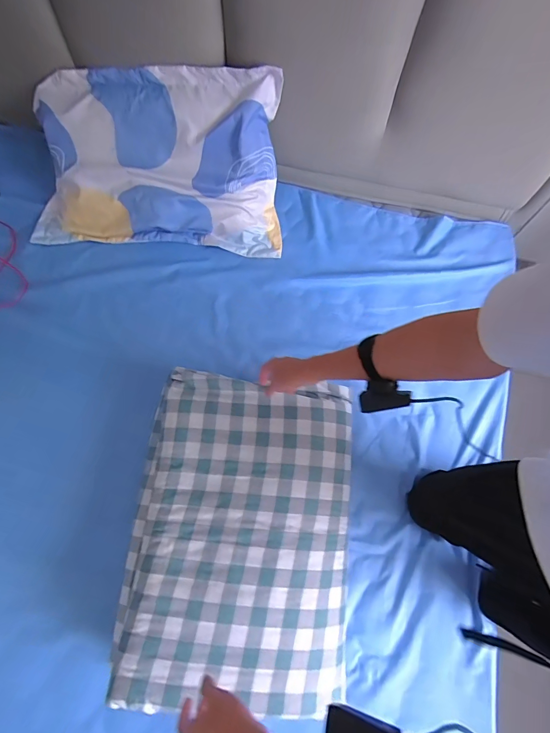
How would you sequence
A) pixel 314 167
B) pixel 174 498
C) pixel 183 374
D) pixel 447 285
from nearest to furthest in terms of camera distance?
1. pixel 174 498
2. pixel 183 374
3. pixel 447 285
4. pixel 314 167

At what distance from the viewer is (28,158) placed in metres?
1.108

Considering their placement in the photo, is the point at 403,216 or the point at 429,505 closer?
the point at 429,505

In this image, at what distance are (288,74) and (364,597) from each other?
1.550 metres

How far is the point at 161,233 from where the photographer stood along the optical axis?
3.339 feet

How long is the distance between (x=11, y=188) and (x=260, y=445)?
1112mm

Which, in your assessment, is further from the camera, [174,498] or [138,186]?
[138,186]

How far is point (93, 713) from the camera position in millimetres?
691

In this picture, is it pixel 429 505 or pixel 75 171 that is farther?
pixel 75 171

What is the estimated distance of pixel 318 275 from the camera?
3.247ft

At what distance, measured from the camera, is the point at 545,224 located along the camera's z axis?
3.564 feet

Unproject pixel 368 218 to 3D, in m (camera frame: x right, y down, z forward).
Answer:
(0.275, -0.434, 1.046)

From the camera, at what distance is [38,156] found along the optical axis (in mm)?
1106

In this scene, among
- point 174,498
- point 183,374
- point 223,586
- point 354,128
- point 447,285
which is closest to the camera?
point 223,586

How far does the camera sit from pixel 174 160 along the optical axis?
944 mm

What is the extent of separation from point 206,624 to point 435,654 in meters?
0.483

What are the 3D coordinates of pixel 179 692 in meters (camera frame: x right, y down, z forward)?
(-0.155, 0.528, 0.576)

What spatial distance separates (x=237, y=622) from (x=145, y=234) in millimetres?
964

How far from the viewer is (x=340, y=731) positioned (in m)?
0.342

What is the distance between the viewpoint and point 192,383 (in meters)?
0.776

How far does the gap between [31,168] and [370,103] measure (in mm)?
1159

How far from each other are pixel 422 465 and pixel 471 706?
0.451 meters

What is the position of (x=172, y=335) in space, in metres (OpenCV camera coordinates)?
(-0.268, -0.080, 0.931)
